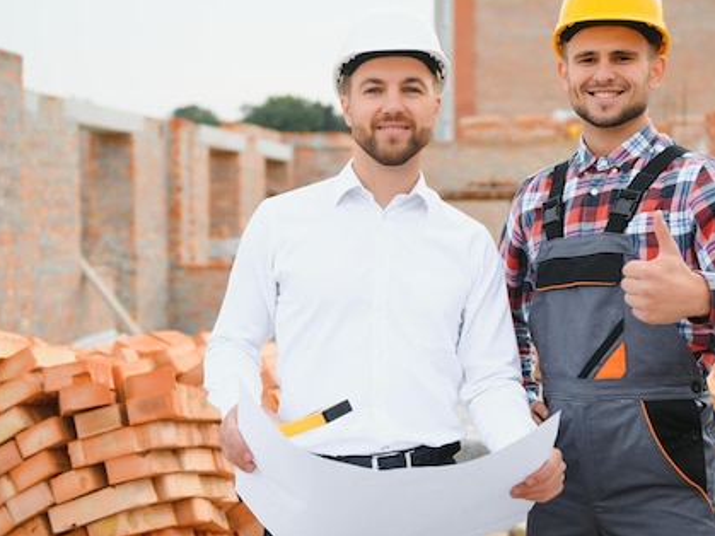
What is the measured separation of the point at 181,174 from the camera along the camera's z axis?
609 inches

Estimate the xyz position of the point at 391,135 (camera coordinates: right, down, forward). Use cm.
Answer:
(8, -30, 215)

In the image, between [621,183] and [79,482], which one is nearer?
[621,183]

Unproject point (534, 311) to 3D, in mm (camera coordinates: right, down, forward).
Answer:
(459, 113, 2431)

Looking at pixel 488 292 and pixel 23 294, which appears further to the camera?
pixel 23 294

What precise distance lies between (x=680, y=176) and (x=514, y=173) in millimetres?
17667

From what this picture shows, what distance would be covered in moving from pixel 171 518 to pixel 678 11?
20.6 metres

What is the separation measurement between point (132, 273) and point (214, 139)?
390 centimetres

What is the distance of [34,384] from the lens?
11.7 ft

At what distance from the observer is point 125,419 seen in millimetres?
3677

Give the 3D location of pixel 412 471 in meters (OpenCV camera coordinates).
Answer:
(0.10, 0.39, 1.79)

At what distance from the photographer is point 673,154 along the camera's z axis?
2314 mm

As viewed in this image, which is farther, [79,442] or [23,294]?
[23,294]

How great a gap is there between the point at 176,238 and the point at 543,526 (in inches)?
535

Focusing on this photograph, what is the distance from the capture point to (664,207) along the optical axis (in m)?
2.27

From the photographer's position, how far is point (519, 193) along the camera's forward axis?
8.63 feet

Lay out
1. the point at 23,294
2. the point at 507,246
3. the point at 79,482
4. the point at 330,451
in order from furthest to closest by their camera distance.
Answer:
the point at 23,294, the point at 79,482, the point at 507,246, the point at 330,451

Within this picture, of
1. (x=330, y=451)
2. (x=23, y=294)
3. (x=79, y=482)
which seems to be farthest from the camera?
(x=23, y=294)

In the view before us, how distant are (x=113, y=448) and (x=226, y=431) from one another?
5.36 ft

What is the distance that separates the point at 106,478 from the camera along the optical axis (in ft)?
11.8

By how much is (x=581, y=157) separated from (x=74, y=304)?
10.4 metres

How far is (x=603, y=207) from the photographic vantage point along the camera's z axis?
7.71 feet

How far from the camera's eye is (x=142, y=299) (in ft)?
46.7
